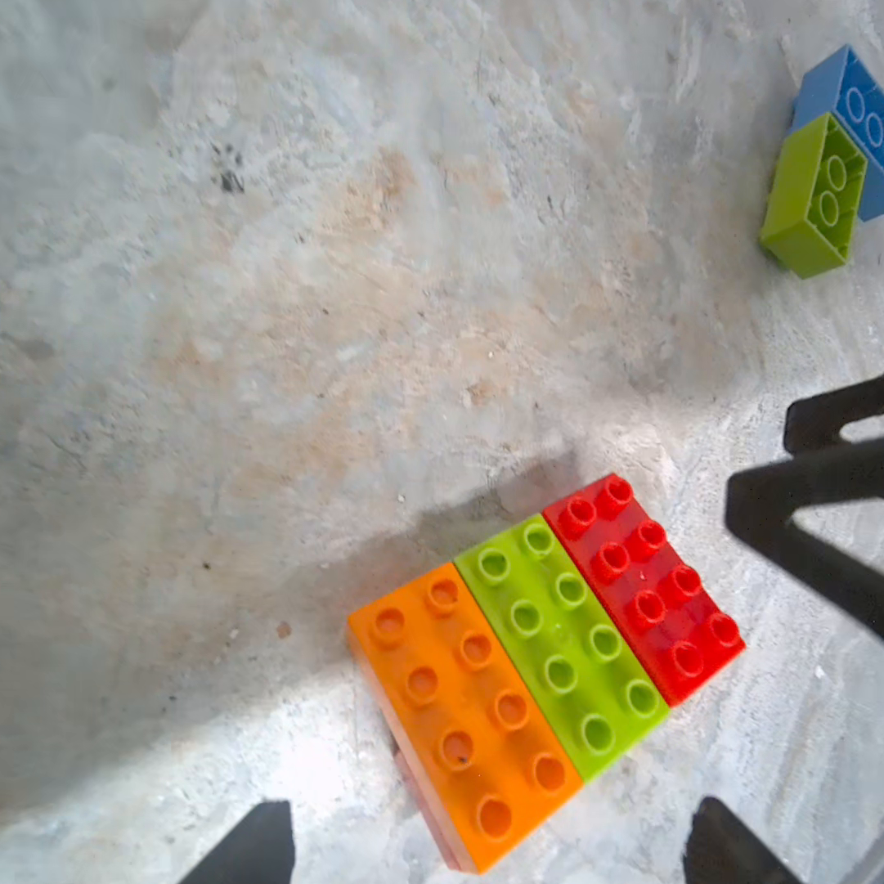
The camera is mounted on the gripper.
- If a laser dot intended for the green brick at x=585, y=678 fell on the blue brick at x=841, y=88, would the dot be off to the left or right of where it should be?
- right
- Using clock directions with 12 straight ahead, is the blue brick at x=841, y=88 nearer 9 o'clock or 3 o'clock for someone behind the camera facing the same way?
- 3 o'clock
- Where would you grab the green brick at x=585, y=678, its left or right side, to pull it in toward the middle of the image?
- left
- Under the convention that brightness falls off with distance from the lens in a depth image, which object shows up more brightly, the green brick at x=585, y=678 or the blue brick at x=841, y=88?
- the green brick
